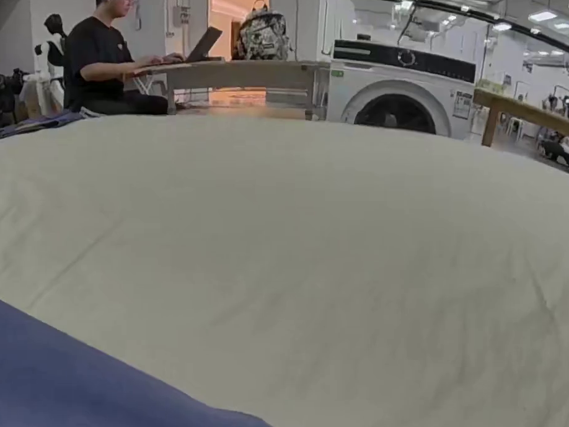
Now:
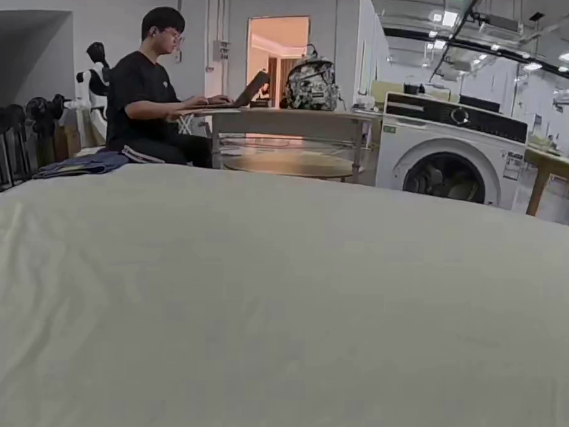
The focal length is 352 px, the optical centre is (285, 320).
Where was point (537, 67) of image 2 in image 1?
[506, 28]
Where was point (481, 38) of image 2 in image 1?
out of view
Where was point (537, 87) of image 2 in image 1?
[506, 48]
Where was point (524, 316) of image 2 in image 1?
[438, 200]
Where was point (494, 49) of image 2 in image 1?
[463, 9]
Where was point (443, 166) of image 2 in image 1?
[397, 110]
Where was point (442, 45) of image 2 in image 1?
[409, 5]
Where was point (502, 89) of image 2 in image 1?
[471, 49]
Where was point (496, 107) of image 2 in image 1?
[463, 65]
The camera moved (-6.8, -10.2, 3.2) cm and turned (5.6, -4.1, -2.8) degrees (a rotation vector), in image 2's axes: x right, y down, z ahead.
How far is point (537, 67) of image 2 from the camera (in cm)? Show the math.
Match in image 1: (506, 28)
Lens distortion: too large to triangulate
Depth by eye: about 491.6 cm
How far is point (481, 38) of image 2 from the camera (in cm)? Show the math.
Match in image 1: out of view, so can't triangulate
Depth by eye: about 514.5 cm
